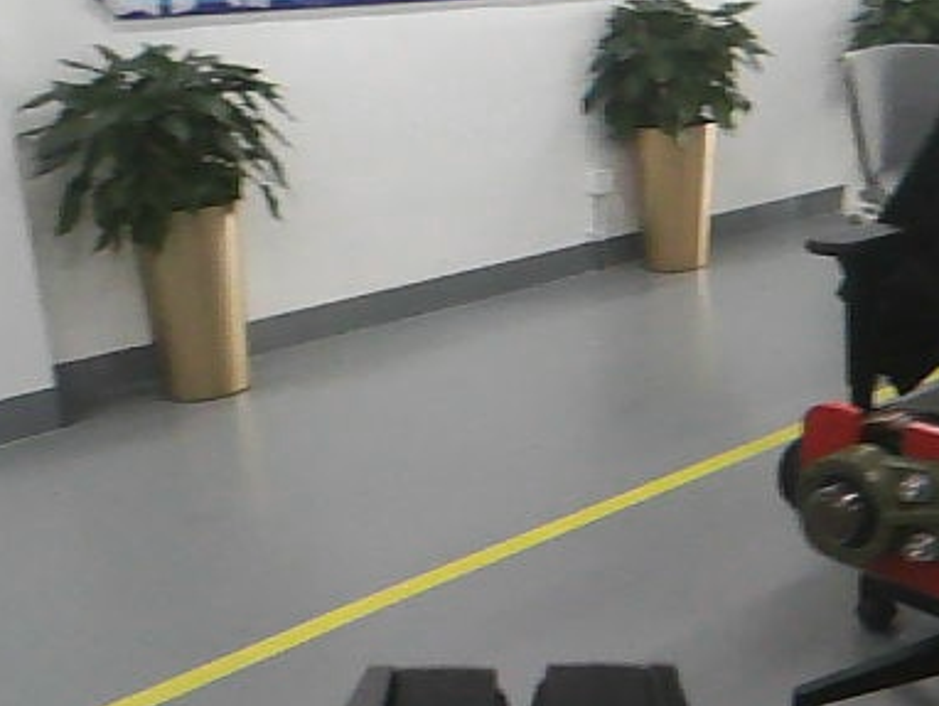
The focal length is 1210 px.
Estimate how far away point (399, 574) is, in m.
2.233
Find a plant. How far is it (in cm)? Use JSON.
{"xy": [163, 134], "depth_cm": 321.9}
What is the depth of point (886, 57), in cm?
262.0
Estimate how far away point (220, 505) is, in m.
2.607
